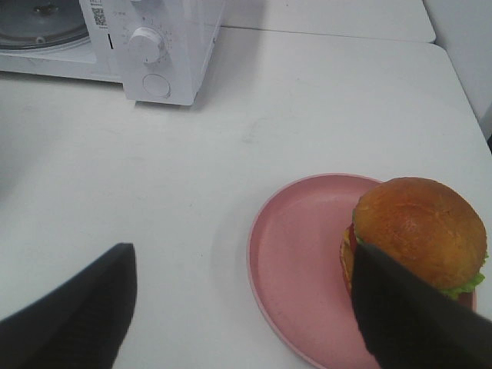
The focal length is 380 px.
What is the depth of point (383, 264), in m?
0.103
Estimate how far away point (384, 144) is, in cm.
50.7
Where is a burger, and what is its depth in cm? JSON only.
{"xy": [419, 228], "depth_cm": 27.3}
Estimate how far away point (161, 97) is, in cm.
51.8
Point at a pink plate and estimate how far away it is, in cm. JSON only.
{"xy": [296, 261], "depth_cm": 38.3}
